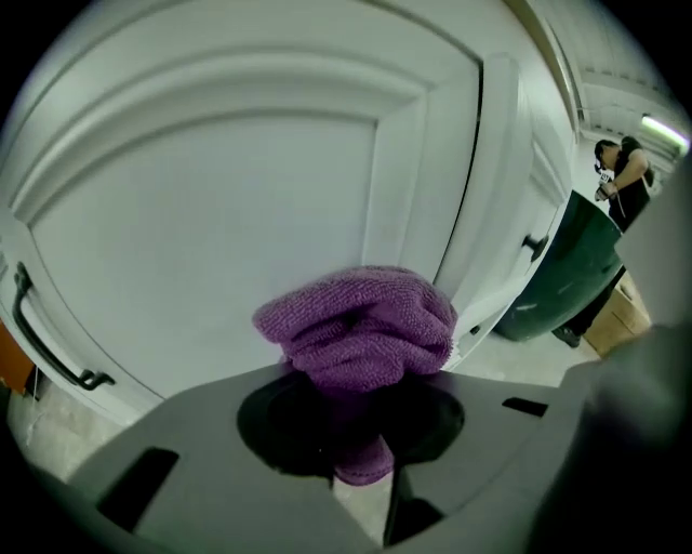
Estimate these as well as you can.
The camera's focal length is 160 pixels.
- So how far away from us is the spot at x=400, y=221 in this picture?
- That's 7.6 centimeters.
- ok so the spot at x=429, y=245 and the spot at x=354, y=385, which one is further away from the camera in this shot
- The farther one is the spot at x=429, y=245.
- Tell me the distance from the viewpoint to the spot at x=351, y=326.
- Estimated at 7.4 centimeters.
